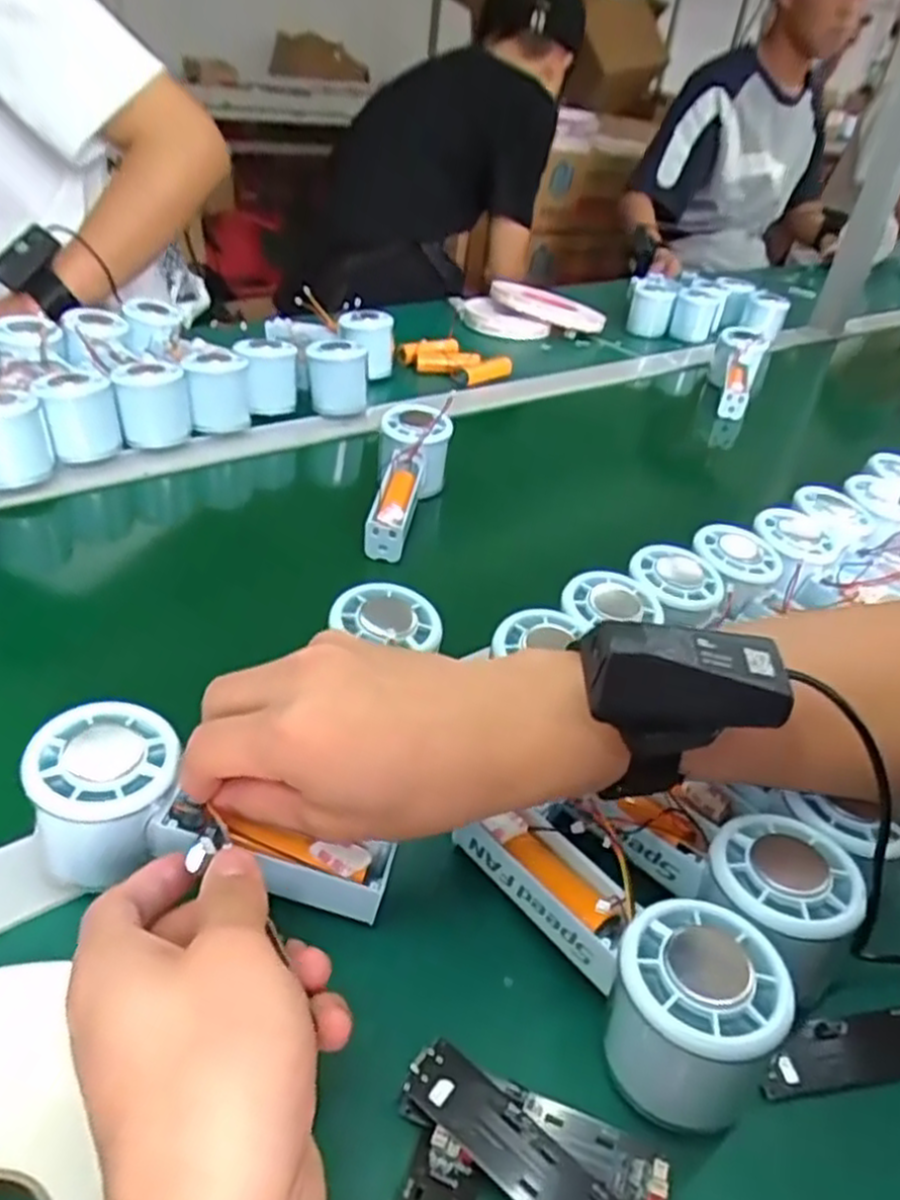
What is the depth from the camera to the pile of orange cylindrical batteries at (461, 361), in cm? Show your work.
Opposite edges: (399, 345), (508, 378)
Physical span across the line of sight ≈ 12.5 cm
Apparent span = √((508 − 399)² + (378 − 345)²) = 114 px
Focal length ≈ 780 px
Depth = focal length × physical span / apparent span = 780 × 12.5 / 114 = 85.5 cm
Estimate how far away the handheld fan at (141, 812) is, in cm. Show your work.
Opposite edges: (32, 805), (395, 846)
Physical span across the line of sight ≈ 15.2 cm
Apparent span = √((395 − 32)² + (846 − 805)²) = 365 px
Depth = focal length × physical span / apparent span = 780 × 15.2 / 365 = 32.5 cm
